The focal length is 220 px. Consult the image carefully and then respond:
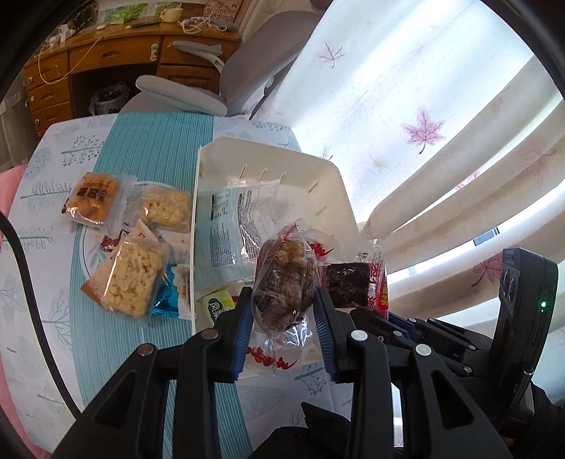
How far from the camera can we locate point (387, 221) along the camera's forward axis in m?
0.286

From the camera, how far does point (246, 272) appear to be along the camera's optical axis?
265mm

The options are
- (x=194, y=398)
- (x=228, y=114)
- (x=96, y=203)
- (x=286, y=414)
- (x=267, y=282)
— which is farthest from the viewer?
(x=228, y=114)

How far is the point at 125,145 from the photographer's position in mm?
307

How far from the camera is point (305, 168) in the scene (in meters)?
0.387

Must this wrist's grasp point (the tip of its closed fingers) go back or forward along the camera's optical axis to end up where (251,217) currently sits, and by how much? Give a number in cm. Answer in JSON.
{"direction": "forward", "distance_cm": 15.1}

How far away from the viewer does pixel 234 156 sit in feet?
1.091

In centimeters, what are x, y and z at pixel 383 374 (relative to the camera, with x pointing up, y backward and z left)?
(-4.2, -5.3, -3.2)

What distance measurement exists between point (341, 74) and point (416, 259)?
1.270 feet

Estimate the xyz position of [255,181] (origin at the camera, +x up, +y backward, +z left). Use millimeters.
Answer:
(108, -394, 48)

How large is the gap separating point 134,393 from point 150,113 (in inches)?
20.29

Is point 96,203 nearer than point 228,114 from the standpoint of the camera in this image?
Yes

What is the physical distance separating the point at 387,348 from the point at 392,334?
0.214ft

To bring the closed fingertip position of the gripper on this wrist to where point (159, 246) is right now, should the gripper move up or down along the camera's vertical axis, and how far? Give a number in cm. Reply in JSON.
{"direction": "up", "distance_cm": 2.6}

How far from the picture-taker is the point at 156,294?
0.222 meters

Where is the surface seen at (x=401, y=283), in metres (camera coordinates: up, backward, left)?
(-0.064, -0.278, -0.175)

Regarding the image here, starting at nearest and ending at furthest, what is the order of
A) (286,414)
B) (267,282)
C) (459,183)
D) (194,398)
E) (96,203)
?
(194,398)
(267,282)
(459,183)
(96,203)
(286,414)

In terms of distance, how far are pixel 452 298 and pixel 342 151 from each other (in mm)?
316

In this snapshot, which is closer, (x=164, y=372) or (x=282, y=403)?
(x=164, y=372)

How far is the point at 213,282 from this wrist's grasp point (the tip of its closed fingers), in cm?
16.6

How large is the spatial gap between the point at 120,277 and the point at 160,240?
0.094m

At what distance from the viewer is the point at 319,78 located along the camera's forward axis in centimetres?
36.3

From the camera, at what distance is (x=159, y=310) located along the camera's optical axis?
221mm

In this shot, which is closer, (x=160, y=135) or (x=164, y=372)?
(x=164, y=372)

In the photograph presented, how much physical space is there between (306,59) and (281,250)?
424 mm

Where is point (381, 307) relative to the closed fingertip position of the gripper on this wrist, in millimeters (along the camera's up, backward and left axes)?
(-21, -28, -82)

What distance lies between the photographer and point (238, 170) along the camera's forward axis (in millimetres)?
363
